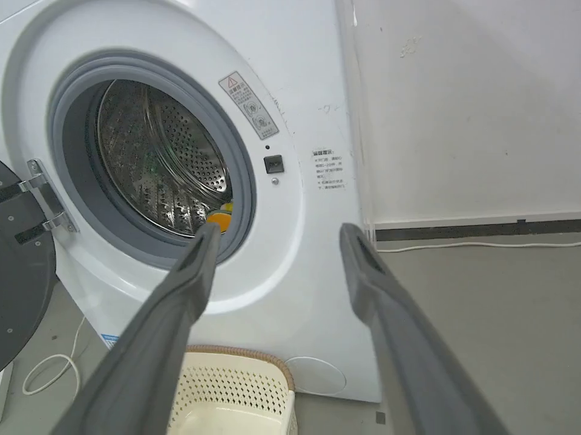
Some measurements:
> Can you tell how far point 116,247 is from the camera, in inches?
20.0 inches
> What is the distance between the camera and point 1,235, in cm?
42.2 centimetres
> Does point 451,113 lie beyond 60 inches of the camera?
no
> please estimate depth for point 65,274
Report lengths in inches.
22.1 inches
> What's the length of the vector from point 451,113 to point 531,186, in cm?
29.3 centimetres
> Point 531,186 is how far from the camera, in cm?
79.6 centimetres
